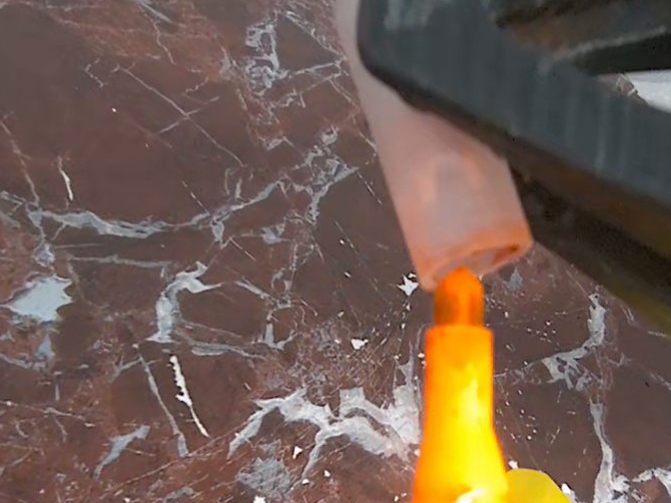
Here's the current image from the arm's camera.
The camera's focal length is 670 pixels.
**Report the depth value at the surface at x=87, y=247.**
approx. 27.5 cm

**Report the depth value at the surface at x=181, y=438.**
approx. 24.0 cm

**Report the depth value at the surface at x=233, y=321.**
approx. 28.0 cm

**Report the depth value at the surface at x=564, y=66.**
approx. 7.5 cm

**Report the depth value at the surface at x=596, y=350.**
approx. 36.8 cm

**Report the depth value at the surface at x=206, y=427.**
approx. 24.5 cm

